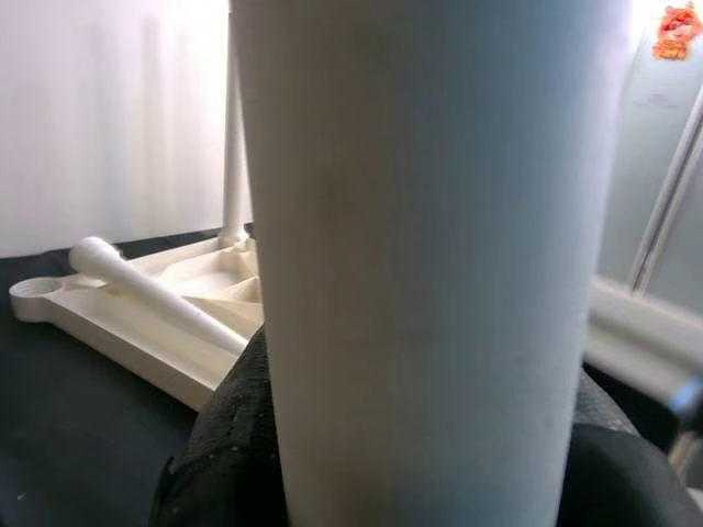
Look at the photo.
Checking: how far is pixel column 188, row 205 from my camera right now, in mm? 872 millimetres
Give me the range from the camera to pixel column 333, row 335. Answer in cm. 5.5 centimetres
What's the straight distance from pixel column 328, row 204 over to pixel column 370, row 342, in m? 0.017 metres
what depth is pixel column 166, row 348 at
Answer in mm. 478 millimetres
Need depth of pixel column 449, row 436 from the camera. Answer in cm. 5.8 centimetres
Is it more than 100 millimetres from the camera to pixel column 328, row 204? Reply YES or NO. NO
